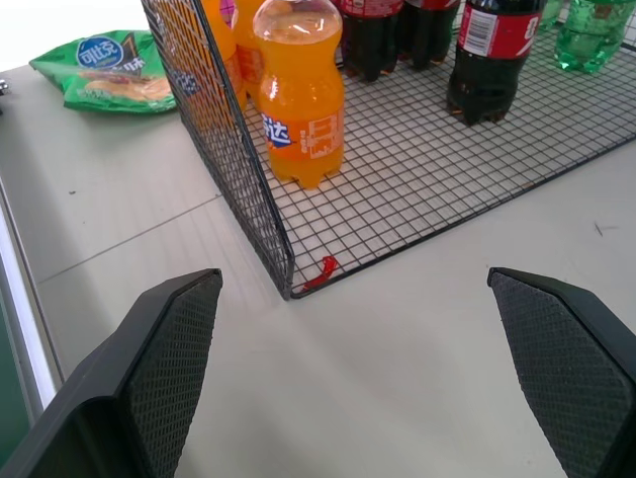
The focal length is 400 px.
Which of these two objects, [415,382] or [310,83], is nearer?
[415,382]

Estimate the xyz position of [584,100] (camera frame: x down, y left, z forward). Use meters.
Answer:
(-0.137, -0.263, 0.386)

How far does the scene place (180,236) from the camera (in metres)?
0.296

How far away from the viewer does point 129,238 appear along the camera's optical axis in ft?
0.971

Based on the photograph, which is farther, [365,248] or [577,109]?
[577,109]

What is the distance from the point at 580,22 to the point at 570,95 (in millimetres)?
66

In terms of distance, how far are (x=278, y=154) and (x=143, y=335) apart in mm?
236

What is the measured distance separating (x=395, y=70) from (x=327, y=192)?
0.202 meters

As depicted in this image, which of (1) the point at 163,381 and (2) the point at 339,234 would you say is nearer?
(1) the point at 163,381

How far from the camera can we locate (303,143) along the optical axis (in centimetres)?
27.9

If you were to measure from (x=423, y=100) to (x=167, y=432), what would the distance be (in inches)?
15.46

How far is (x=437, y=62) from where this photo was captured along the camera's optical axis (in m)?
0.436

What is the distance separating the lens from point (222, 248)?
0.287m

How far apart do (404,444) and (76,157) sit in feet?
1.176

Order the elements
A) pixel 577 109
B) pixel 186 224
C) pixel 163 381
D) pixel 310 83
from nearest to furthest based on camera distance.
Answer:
pixel 163 381 → pixel 310 83 → pixel 186 224 → pixel 577 109

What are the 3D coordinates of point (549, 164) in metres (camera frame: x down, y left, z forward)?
(-0.062, -0.193, 0.327)

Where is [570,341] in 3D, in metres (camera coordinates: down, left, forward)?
(0.019, -0.047, 0.072)

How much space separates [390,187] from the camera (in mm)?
322

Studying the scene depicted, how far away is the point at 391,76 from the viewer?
426mm

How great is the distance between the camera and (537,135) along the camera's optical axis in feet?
1.165

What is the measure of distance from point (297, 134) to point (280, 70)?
4.2 centimetres

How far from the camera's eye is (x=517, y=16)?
0.929ft

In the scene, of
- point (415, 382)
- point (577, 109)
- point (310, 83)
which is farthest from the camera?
point (577, 109)
